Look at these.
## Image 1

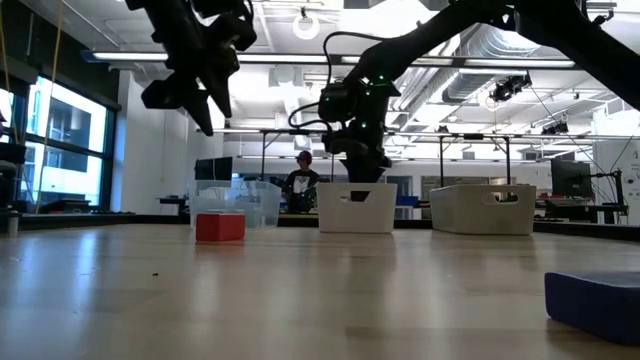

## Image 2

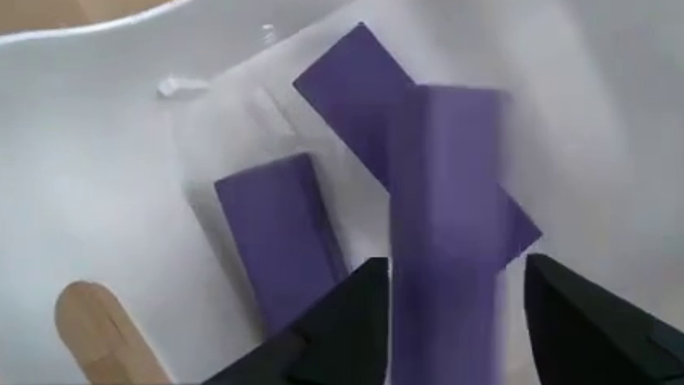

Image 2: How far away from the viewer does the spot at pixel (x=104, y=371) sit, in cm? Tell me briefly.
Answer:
It's about 18.3 cm away.
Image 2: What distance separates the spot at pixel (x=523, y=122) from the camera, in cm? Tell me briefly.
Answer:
Estimated at 14.5 cm.
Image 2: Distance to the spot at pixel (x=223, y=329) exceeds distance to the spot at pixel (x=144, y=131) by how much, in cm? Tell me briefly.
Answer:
Roughly 2.7 cm.
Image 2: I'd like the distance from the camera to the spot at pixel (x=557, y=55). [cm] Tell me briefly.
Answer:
Approximately 14.1 cm.
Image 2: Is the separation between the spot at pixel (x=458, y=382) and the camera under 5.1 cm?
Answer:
no
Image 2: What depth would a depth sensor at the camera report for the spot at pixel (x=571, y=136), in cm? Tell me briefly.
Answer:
The depth is 14.4 cm.
